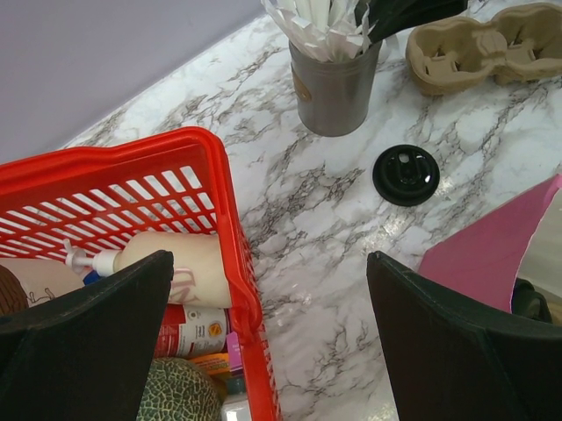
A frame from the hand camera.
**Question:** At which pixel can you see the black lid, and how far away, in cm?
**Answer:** (404, 174), 46 cm

